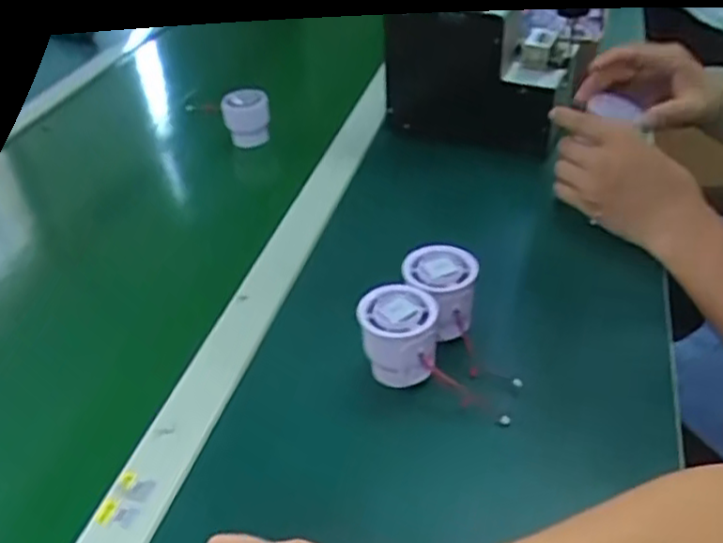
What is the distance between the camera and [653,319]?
0.599m

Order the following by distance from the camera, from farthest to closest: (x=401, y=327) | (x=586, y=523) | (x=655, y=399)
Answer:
1. (x=655, y=399)
2. (x=401, y=327)
3. (x=586, y=523)

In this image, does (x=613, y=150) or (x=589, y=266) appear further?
(x=589, y=266)

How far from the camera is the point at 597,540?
32.9 cm

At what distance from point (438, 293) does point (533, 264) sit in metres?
0.209

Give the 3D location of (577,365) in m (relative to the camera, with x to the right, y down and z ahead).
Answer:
(0.186, 0.081, 0.606)

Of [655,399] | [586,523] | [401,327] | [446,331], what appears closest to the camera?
[586,523]

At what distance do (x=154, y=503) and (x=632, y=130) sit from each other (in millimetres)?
426

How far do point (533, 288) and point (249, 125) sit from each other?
36.2 cm

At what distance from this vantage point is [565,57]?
61.0cm

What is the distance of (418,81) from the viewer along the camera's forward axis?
0.739 m

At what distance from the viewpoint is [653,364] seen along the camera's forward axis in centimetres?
59.4

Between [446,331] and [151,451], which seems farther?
[446,331]

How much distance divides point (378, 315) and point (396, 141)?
0.399 metres

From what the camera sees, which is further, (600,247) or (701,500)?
(600,247)

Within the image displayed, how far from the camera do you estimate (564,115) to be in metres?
0.620

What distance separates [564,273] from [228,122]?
1.334 feet

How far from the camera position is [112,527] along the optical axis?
0.416 m

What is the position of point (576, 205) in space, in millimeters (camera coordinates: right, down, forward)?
(195, -60, 638)

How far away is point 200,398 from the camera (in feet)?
1.639

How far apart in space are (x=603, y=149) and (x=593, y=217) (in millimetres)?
71

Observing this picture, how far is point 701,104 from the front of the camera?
0.608 m

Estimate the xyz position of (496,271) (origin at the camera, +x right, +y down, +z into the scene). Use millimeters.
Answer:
(131, 0, 687)
